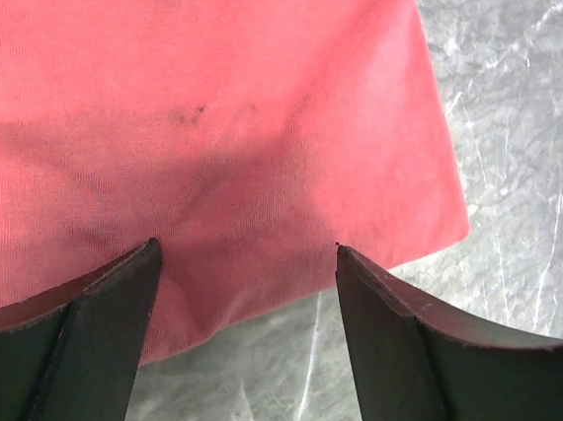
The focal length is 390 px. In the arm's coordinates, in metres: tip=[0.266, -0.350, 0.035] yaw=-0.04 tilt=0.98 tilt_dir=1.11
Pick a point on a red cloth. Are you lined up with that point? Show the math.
Red cloth: pixel (202, 115)
Going straight down, the gripper lands at: (232, 249)
Error right in the picture ≈ -0.013 m
Error up in the picture ≈ 0.053 m
Picture right, in the arm's axes = (cos(yaw), sin(yaw)) = (cos(-0.04), sin(-0.04)) = (0.999, -0.040)
Picture up, in the arm's axes = (-sin(yaw), cos(yaw)) = (0.040, 0.999)
Move = error right * picture right + error up * picture up = -0.013 * (0.999, -0.040) + 0.053 * (0.040, 0.999) = (-0.011, 0.053) m
Target = tip + move = (0.266, -0.350) + (-0.011, 0.053) = (0.255, -0.297) m
Length of the move = sqrt((-0.011)^2 + 0.053^2) = 0.054 m
Lined up (within 0.02 m)? 0.054 >= 0.02, so no
